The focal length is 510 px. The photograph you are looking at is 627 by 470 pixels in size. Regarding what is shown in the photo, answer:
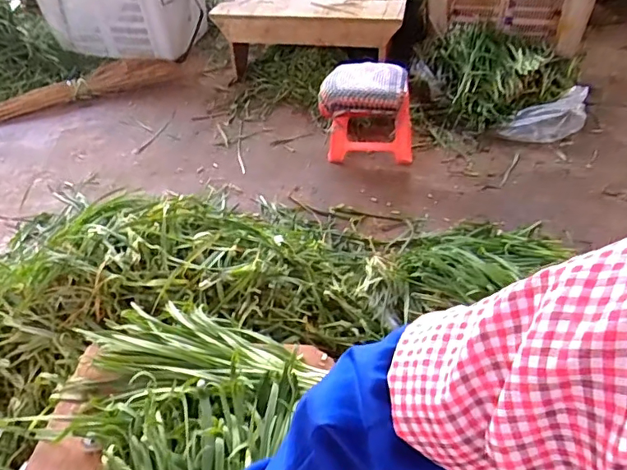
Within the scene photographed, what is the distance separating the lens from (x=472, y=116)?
1.622 m

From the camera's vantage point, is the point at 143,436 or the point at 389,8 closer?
the point at 143,436

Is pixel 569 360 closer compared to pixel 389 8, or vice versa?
pixel 569 360

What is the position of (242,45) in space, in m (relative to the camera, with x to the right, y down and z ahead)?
(-0.270, -0.725, 1.948)

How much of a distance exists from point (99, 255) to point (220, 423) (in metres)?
0.526

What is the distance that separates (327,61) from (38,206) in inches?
43.55

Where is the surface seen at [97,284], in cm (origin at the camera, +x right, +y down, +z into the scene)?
(-38.6, 8.9, 91.0)

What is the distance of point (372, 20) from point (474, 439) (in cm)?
171.4

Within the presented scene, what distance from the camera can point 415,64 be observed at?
5.964 ft

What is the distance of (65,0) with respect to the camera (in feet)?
6.770

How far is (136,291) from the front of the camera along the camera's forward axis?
905 millimetres

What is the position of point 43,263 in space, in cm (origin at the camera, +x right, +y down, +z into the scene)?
(-52.1, 5.5, 98.5)

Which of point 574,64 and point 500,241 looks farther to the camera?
point 574,64

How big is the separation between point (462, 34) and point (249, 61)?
83.1 cm

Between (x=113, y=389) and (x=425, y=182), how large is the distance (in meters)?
1.041

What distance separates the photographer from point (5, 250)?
135.9 cm

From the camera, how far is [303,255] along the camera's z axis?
1013 millimetres

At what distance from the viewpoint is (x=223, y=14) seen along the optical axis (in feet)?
6.088

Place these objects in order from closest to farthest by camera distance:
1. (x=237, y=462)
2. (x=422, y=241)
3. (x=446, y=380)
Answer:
(x=446, y=380) < (x=237, y=462) < (x=422, y=241)

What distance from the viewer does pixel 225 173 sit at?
62.14 inches

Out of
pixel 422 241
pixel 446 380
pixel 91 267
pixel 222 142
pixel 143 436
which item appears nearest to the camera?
pixel 446 380

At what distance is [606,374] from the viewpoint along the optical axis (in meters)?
0.214

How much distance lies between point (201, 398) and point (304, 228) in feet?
2.507
